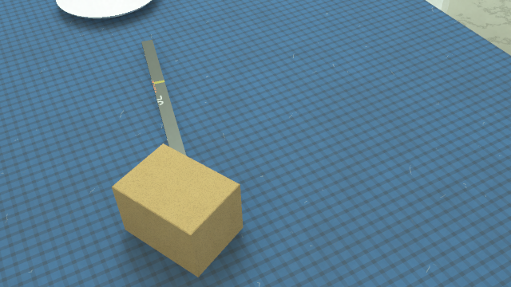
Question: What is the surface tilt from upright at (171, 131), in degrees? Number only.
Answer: 90

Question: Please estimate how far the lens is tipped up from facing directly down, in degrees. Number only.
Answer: 46

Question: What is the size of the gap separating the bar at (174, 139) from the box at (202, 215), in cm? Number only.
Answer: 2.2

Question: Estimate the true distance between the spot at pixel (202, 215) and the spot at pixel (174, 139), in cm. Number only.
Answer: 18.1

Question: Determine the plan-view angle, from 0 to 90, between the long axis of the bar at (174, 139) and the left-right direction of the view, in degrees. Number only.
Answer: 73

